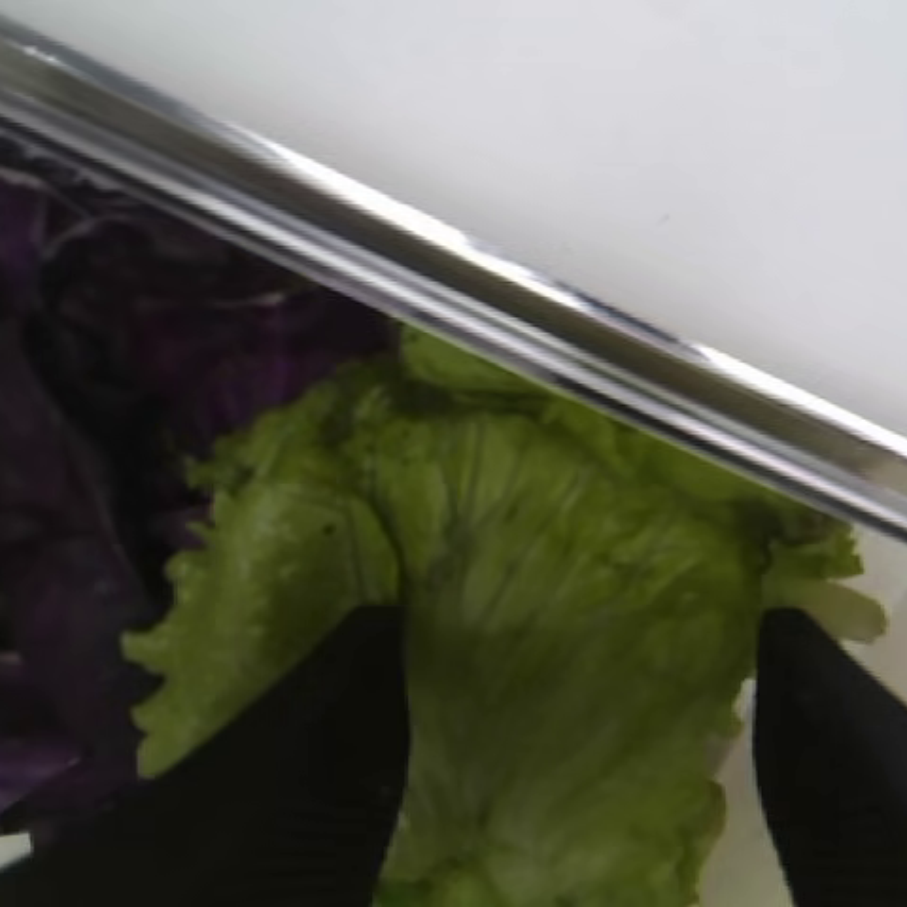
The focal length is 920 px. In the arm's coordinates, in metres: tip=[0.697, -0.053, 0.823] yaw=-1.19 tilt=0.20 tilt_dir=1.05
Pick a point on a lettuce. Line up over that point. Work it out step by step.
Lettuce: at (539, 624)
Where the gripper would land: (591, 643)
Error right in the image ≈ -0.008 m
Error up in the image ≈ 0.002 m
Image right, in the arm's axes = (cos(yaw), sin(yaw)) = (cos(-1.19), sin(-1.19)) = (0.372, -0.928)
Image up, in the arm's axes = (-sin(yaw), cos(yaw)) = (0.928, 0.372)
Move = error right × image right + error up × image up = -0.008 × (0.372, -0.928) + 0.002 × (0.928, 0.372) = (-0.001, 0.008) m
New position = tip + move = (0.697, -0.053) + (-0.001, 0.008) = (0.696, -0.045) m
Length of the move = √((-0.001)² + 0.008²) = 0.008 m
Lined up before the move (within 0.02 m)? 0.008 < 0.02, so yes
